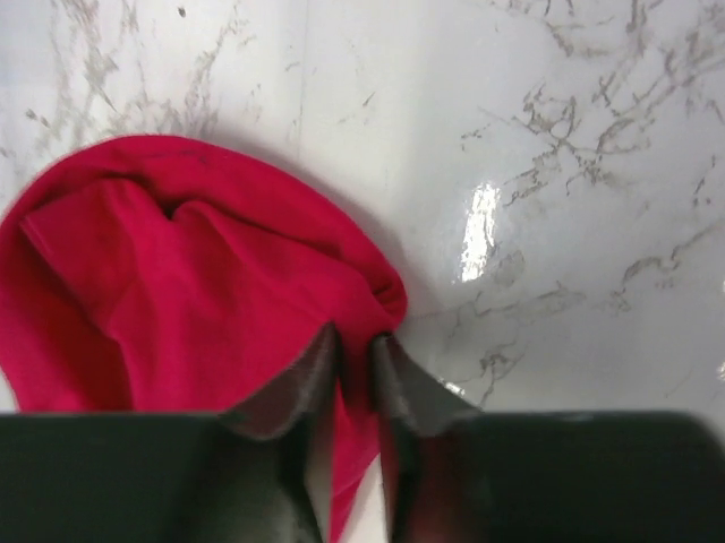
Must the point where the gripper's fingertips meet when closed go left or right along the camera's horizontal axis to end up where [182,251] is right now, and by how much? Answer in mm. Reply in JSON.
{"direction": "left", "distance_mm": 66}

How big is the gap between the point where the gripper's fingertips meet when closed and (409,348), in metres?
0.019

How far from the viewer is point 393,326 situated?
0.467 ft

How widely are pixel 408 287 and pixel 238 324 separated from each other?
68mm

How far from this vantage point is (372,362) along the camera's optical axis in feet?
0.439

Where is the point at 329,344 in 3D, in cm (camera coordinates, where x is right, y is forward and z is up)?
(-0.9, 12.3, -2.0)

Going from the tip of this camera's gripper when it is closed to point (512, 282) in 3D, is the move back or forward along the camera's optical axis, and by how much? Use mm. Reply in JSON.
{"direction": "back", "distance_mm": 23}

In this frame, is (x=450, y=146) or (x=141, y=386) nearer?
(x=450, y=146)

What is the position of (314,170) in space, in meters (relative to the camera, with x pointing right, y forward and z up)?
(-0.017, 0.161, 0.037)

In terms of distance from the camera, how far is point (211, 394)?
0.174 metres

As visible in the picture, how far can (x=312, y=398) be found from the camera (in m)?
0.085

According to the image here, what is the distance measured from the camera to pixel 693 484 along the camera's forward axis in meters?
0.031

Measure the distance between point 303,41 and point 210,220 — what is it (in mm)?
72

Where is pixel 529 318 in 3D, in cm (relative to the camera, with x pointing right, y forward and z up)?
(4.8, 12.5, -1.3)

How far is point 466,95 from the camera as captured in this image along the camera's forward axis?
0.125 m

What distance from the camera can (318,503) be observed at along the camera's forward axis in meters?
0.079

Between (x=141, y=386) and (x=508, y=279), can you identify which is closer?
(x=508, y=279)

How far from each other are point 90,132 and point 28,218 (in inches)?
3.96

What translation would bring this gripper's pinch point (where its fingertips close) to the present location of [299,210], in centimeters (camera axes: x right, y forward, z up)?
(-1.9, 0.5, 4.2)

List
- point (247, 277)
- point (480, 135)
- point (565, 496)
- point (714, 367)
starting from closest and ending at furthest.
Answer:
point (565, 496)
point (714, 367)
point (480, 135)
point (247, 277)

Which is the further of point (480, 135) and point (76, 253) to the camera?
point (76, 253)

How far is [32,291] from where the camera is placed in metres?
0.178

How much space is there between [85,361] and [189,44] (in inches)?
5.55

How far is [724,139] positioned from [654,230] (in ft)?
0.075

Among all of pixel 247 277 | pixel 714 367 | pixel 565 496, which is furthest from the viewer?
pixel 247 277

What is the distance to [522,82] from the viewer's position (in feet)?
0.380

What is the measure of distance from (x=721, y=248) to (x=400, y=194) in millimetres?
83
